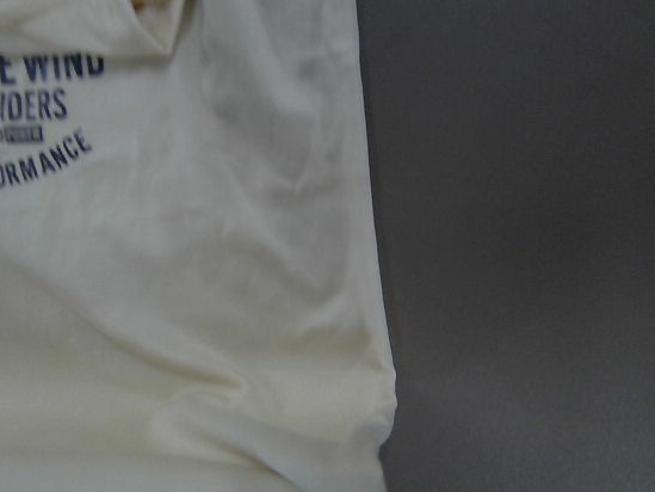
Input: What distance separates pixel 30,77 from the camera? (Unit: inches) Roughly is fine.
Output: 10 inches
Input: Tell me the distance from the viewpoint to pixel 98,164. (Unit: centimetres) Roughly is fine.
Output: 25 centimetres
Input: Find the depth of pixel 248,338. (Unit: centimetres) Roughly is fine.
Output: 24 centimetres
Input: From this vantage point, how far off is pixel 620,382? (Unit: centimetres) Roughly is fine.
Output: 21 centimetres
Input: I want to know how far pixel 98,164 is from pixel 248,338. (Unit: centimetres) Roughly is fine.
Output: 10 centimetres
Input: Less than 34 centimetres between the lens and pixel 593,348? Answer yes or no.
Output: Yes
